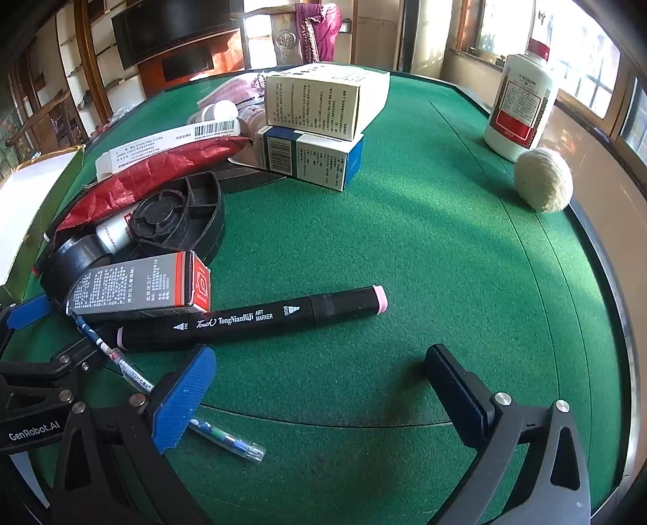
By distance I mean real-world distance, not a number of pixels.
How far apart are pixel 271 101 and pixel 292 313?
0.474ft

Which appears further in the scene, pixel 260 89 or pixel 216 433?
pixel 260 89

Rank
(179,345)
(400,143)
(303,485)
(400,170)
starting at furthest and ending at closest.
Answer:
(400,143)
(400,170)
(179,345)
(303,485)

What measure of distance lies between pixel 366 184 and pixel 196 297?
13.5 cm

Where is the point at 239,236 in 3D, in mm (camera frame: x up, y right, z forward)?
(23, -49, 145)

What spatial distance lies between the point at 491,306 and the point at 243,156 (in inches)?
8.17

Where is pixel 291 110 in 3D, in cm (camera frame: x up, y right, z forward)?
(11.3, -2.0, 14.3)

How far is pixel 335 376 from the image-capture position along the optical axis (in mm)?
101

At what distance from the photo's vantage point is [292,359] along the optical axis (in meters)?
0.106

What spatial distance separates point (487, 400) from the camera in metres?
0.061

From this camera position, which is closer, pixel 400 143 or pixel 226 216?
pixel 226 216

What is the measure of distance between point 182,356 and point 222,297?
0.038 metres

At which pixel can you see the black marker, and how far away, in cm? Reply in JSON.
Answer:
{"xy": [251, 319], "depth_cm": 10.7}

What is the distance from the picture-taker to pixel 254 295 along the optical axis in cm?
12.3

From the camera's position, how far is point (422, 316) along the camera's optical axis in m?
0.116

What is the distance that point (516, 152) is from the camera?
200 millimetres

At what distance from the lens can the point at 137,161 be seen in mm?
128

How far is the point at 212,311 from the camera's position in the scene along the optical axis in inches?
4.33
